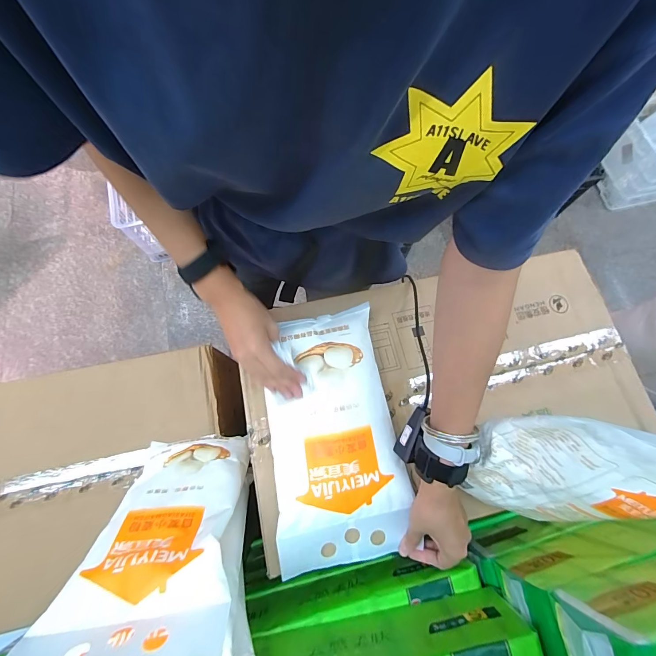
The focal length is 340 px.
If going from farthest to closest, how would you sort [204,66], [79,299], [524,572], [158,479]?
[79,299]
[158,479]
[524,572]
[204,66]

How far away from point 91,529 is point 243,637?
309 mm

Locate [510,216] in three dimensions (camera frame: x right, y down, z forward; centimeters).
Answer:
(13.1, -8.1, 23.9)

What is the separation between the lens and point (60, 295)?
134.1 cm

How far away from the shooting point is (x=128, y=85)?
0.597ft

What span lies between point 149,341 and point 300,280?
1.04 metres

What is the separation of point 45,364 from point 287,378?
1.27 metres

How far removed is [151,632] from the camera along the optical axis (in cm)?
32.9

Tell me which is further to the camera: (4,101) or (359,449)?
(359,449)

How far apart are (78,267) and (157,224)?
4.227 feet

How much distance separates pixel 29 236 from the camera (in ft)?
4.54

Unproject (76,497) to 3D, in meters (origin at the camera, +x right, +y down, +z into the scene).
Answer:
(-0.395, 0.265, 0.568)

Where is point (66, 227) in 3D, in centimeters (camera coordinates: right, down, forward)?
(-107.6, -42.1, 140.2)

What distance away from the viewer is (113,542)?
0.40m

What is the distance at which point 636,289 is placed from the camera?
1388 mm

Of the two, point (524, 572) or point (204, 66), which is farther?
point (524, 572)

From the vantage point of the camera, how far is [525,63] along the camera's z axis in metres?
0.17

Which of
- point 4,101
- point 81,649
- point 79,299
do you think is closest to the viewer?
point 4,101

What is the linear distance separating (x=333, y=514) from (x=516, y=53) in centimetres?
47.5

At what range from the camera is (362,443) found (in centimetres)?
44.9

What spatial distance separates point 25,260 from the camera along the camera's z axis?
136.3 cm

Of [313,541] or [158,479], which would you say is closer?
[313,541]

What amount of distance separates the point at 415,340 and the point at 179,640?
1.384 ft
